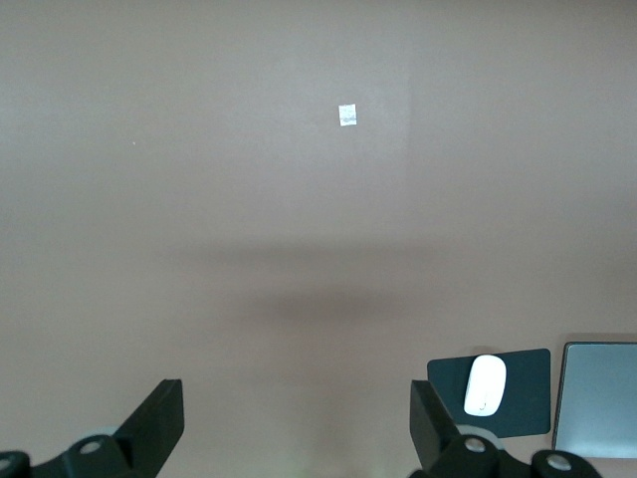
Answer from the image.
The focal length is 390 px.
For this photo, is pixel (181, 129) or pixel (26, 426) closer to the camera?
Pixel (181, 129).

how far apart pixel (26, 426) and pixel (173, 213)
Approx. 48.9 cm.

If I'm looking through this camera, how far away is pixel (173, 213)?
Approx. 61.0 cm.

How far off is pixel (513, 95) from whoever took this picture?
Approx. 56.1 cm.

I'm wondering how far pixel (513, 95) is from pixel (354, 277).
Approx. 36.0 cm.

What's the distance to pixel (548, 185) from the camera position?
Approx. 58.7 cm.

